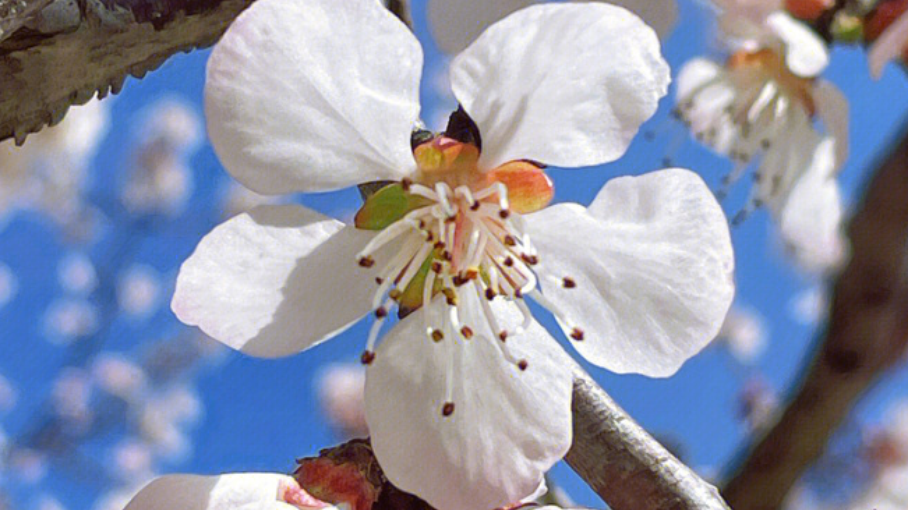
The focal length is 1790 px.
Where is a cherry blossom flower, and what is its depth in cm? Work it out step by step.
Location: (454, 229)
Endpoints: (204, 88), (686, 357)
Size in the image = sqrt((686 - 204)**2 + (357 - 88)**2) = 552 px
Actual size ~ 3.3 cm
Distance from the camera = focal length * actual size / size in the image = 1790 * 3.3 / 552 = 10.7 cm
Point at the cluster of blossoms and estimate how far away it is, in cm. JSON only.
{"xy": [438, 400], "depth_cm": 10.2}
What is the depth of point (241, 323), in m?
0.10
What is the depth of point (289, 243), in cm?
10.8
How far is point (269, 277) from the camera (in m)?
0.11
